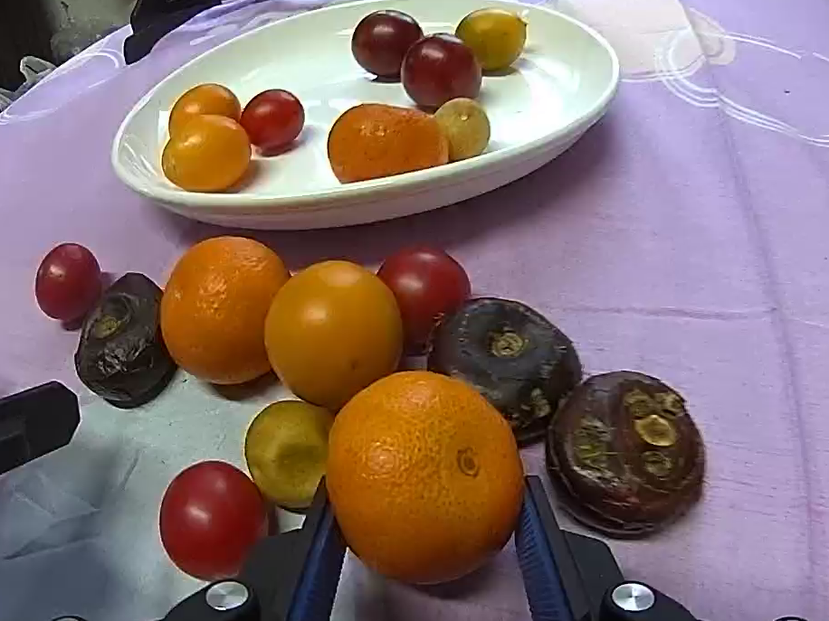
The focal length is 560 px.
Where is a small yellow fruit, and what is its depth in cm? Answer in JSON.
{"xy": [462, 117], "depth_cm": 20.8}
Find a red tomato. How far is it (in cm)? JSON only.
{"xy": [210, 516], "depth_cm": 12.1}
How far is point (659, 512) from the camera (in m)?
0.115
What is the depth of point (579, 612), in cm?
7.5
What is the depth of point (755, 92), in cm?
25.3
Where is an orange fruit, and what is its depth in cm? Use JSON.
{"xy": [426, 475], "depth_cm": 10.0}
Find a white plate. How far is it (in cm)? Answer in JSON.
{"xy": [562, 83], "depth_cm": 25.9}
